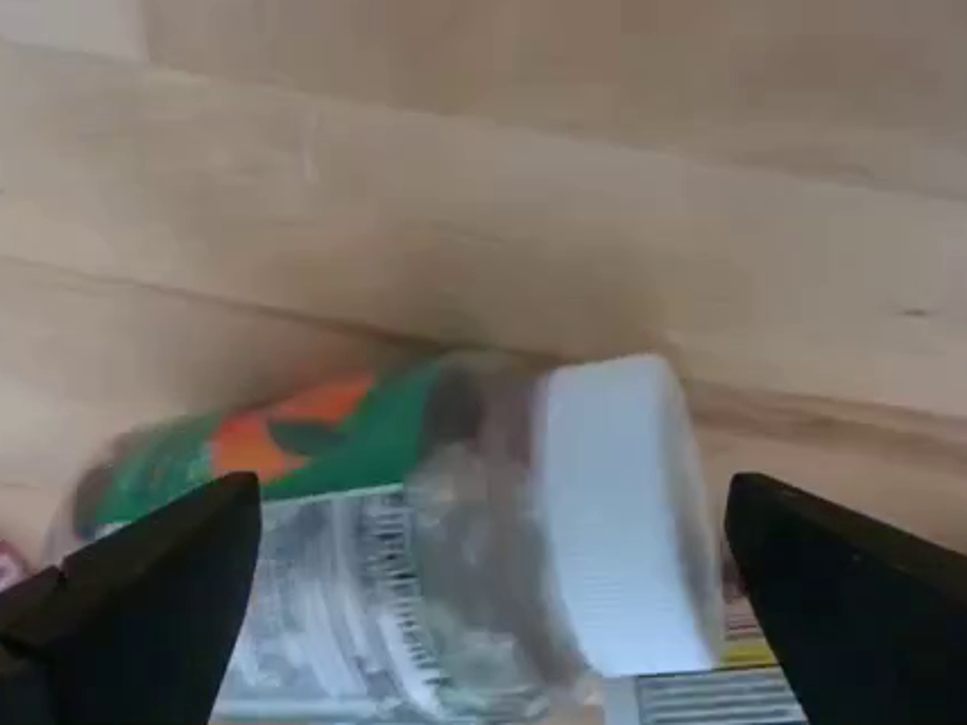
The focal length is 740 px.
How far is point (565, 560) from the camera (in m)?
0.102
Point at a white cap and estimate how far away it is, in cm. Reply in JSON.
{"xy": [623, 508], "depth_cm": 10.0}
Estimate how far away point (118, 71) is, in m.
0.124
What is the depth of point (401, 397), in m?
0.119
